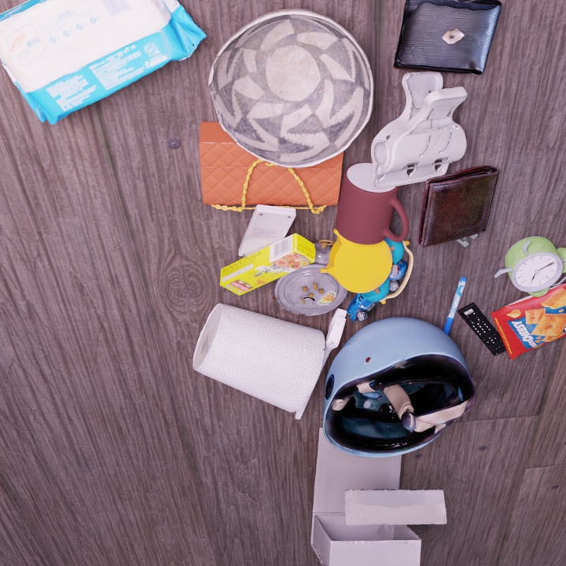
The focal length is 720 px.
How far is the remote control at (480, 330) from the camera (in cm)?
120.2
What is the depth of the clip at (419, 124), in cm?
88.1
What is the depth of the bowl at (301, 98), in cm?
81.4
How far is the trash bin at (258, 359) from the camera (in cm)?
108.2
